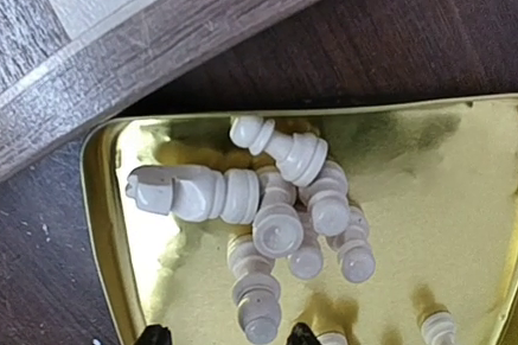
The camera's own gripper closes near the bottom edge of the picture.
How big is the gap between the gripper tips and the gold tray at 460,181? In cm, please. 9.9 cm.
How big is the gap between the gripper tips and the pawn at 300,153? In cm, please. 5.6 cm.
